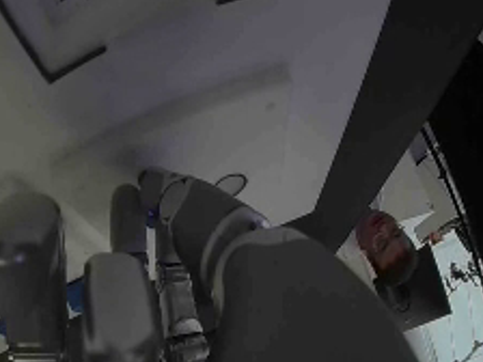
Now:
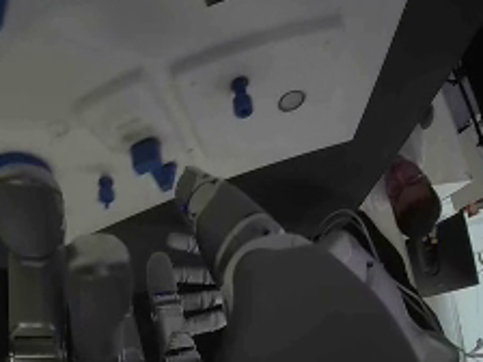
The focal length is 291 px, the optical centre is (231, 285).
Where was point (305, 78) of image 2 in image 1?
[243, 157]
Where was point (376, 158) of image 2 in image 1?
[344, 217]
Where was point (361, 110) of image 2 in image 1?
[321, 180]
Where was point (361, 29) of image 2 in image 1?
[317, 80]
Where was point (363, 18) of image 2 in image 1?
[319, 65]
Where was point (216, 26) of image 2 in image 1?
[99, 106]
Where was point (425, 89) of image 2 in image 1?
[397, 143]
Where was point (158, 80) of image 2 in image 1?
[37, 189]
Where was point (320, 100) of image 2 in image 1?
[267, 179]
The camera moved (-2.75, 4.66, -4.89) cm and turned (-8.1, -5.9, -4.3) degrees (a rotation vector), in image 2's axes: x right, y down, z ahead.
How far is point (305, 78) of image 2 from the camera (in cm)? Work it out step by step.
Match in image 1: (243, 157)
Lens distortion: too large to triangulate
Depth by eye ≈ 19.0 cm
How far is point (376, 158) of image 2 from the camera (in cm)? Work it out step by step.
Match in image 1: (344, 217)
Lens distortion: too large to triangulate
Depth by eye ≈ 36.8 cm
